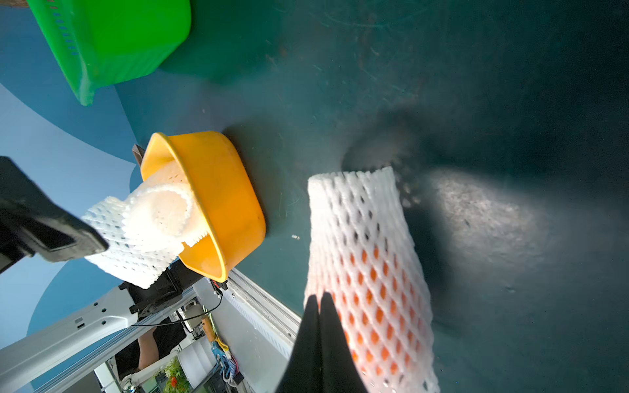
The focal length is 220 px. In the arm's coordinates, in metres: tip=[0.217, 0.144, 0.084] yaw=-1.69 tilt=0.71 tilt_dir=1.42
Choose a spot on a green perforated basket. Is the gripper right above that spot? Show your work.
Green perforated basket: at (112, 40)
Where the gripper would land: (350, 271)
Offset right in the picture ≈ -0.214 m
Offset up in the picture ≈ 0.107 m
Picture right, in the arm's axes = (cos(yaw), sin(yaw)) = (cos(-1.69), sin(-1.69)) = (-0.119, -0.993)
Picture up, in the arm's axes = (-sin(yaw), cos(yaw)) = (0.993, -0.119)
Move = offset right × picture right + offset up × picture up = -0.214 × (-0.119, -0.993) + 0.107 × (0.993, -0.119) = (0.132, 0.200) m
Goal = tip + move = (0.217, 0.144) + (0.132, 0.200) = (0.349, 0.344) m
Distance to move = √(0.132² + 0.200²) = 0.240 m
Lined up (within 0.02 m)? 0.240 ≥ 0.02, so no
